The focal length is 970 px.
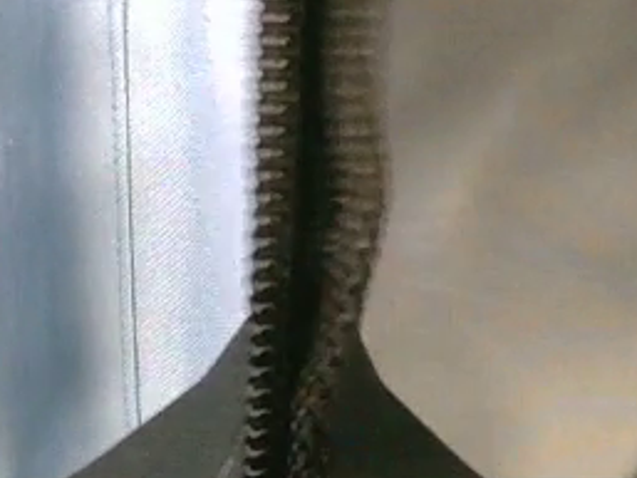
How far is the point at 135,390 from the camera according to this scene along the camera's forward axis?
225mm

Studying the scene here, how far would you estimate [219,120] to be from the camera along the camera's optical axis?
0.694 ft

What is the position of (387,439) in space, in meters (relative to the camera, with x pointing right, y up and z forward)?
(0.007, -0.019, 0.091)

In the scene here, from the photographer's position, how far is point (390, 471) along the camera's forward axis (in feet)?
0.274

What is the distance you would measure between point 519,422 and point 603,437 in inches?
0.85

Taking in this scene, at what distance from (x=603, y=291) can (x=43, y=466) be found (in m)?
0.134

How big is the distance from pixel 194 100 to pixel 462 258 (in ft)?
0.229

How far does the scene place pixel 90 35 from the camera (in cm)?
20.7

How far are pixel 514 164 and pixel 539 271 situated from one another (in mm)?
26

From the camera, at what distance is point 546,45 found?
0.697 ft

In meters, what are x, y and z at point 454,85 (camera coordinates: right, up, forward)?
(0.030, 0.034, 0.212)

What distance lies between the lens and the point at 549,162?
0.713ft

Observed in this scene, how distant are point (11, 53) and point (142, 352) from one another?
2.85 inches

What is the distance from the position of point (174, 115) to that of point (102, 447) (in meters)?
0.078

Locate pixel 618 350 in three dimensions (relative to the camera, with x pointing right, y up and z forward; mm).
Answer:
(71, -26, 229)

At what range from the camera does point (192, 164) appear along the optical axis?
0.706 ft

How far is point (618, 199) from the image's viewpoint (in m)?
0.221

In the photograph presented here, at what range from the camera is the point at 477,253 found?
222 millimetres
